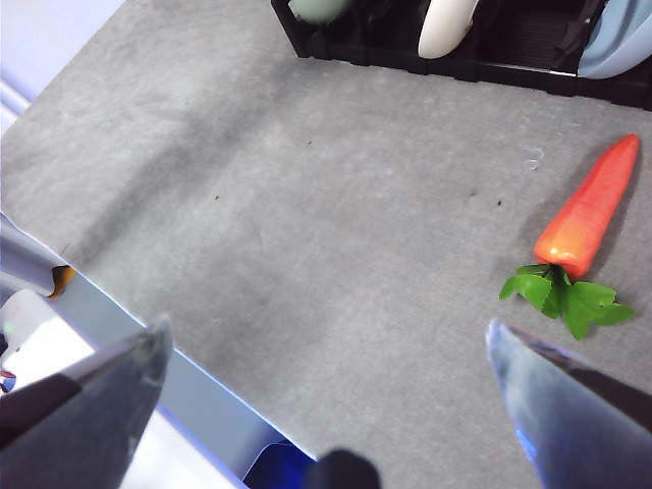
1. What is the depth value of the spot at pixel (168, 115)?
623 mm
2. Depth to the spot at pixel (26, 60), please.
1294 mm
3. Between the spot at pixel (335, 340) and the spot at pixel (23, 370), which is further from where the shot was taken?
the spot at pixel (23, 370)
